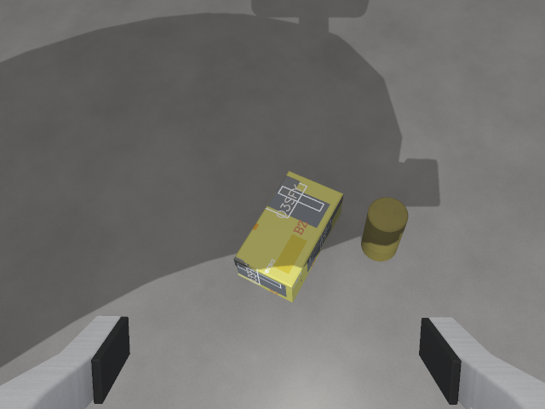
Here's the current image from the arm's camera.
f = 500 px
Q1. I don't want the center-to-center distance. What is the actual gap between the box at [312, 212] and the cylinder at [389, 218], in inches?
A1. 0.8 inches

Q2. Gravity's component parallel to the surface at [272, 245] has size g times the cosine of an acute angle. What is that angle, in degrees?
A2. 90°

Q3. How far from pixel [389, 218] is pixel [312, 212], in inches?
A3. 1.8 inches

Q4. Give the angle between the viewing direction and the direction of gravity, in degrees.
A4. 31°

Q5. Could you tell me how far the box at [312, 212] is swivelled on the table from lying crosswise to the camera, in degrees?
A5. 61°

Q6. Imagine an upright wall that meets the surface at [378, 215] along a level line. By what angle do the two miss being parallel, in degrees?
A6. 90°

